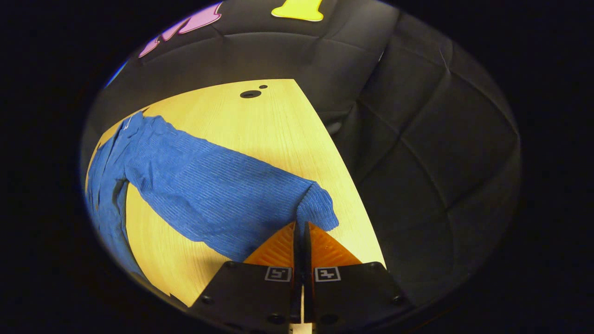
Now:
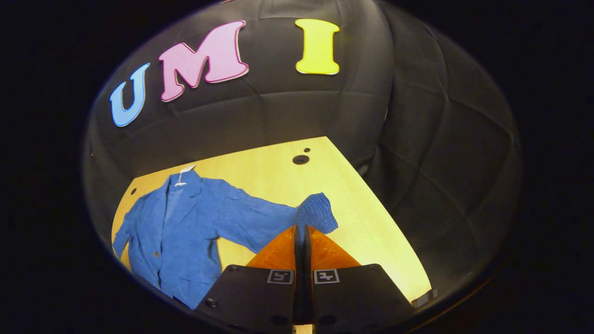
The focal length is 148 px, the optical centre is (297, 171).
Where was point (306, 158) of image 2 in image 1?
[257, 93]
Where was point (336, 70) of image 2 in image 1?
[319, 18]
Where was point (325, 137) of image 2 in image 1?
[291, 80]
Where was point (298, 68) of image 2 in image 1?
[273, 13]
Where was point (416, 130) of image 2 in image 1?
[405, 92]
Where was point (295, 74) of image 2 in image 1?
[269, 16]
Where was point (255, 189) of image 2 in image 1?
[186, 125]
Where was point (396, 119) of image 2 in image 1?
[383, 78]
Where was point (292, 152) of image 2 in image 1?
[246, 88]
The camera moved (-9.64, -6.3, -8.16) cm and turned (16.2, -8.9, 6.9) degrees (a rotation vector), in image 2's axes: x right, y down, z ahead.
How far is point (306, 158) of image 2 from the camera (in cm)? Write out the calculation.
Same point in image 1: (257, 93)
Lens distortion: too large to triangulate
Estimated depth ≈ 46.5 cm
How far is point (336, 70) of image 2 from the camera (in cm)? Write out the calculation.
Same point in image 1: (319, 18)
Lens distortion: too large to triangulate
Estimated depth ≈ 41.6 cm
